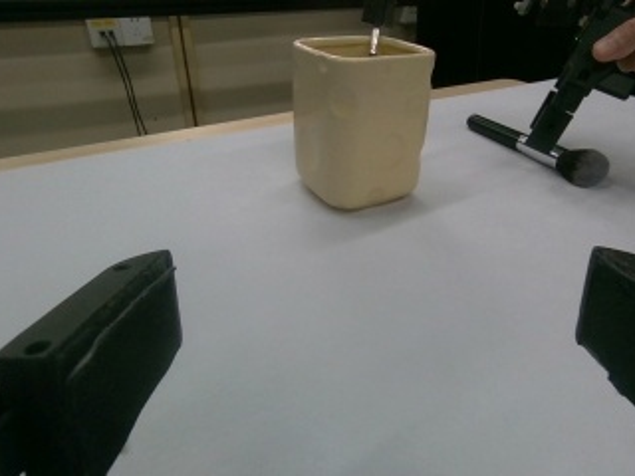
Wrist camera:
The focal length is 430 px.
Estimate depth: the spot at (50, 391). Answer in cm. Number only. 5.7
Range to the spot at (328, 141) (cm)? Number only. 29.1
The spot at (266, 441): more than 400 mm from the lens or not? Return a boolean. False
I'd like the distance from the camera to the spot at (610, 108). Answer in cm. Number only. 54.4
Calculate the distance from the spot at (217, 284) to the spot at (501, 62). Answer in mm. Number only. 1424
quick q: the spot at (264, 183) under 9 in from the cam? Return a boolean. False
